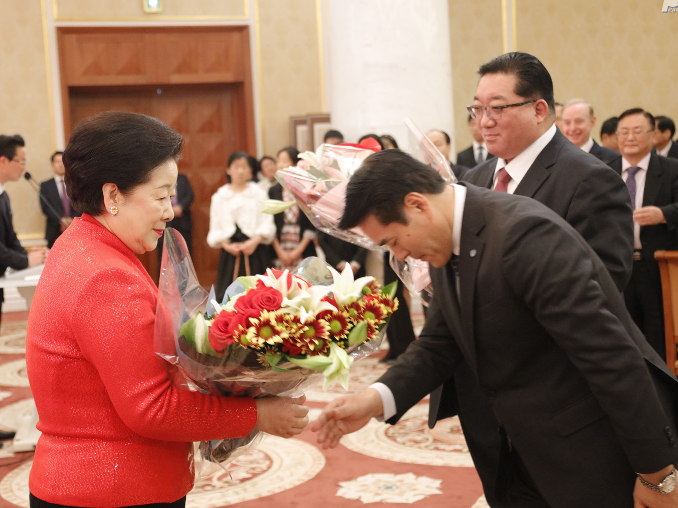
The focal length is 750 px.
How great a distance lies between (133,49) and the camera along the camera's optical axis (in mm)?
8856

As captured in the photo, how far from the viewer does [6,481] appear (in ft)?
11.6

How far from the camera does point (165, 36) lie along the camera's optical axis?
896 centimetres

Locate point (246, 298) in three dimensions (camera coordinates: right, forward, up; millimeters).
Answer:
(-174, 1395, -83)

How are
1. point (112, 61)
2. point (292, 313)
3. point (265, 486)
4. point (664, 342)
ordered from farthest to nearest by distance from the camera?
point (112, 61)
point (664, 342)
point (265, 486)
point (292, 313)

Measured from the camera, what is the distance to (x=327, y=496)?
3239mm

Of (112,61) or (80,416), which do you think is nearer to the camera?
(80,416)

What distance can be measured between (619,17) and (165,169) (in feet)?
31.7

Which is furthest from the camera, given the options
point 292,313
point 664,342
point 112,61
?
point 112,61

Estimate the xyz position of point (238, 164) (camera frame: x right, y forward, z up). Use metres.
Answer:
(-0.89, 6.56, 0.79)

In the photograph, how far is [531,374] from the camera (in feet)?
5.35

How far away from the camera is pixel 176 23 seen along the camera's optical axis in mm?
8936

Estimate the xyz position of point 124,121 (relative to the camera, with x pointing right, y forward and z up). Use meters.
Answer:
(-0.43, 1.48, 0.26)

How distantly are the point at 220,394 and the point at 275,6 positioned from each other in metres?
8.40

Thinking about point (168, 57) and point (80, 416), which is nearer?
point (80, 416)

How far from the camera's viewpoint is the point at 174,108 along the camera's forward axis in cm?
932

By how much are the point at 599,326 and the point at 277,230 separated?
516 centimetres

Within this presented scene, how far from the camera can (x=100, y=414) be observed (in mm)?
1452

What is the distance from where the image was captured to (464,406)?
226cm

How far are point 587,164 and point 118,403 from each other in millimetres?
1600

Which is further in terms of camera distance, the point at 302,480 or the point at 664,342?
the point at 664,342

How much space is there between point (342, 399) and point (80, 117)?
8.11m

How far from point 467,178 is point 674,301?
1.52m
